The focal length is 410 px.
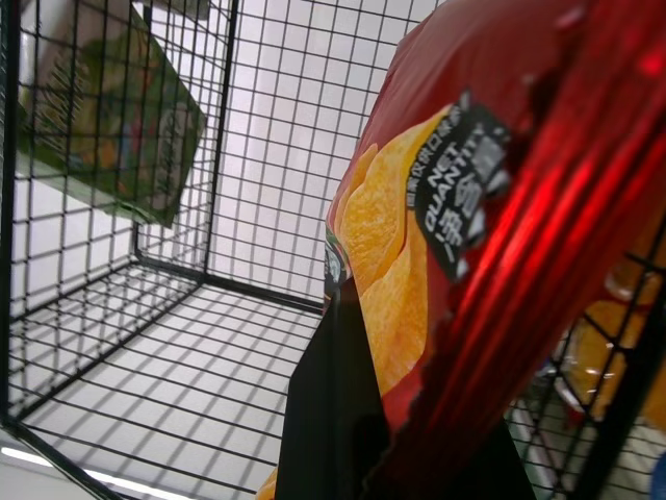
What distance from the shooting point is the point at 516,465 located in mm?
58

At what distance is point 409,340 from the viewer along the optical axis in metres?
0.06

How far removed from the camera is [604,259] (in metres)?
0.05

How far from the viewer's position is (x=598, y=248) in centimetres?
4.7

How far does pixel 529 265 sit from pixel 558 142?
0.01m

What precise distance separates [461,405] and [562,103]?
0.04 meters

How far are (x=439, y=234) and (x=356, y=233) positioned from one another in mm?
28

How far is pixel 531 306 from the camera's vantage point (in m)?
0.05

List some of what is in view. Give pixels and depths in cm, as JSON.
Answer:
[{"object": "bag", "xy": [520, 156], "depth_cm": 4.7}]

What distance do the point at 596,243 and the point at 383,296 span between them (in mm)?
29

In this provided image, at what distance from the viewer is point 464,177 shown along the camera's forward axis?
50mm

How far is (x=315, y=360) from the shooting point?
71 mm

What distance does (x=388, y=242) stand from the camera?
2.55 inches

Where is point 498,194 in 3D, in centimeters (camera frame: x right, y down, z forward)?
(1.9, -0.7, 4.7)

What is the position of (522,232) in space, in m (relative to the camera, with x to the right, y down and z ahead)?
(0.022, -0.002, 0.047)
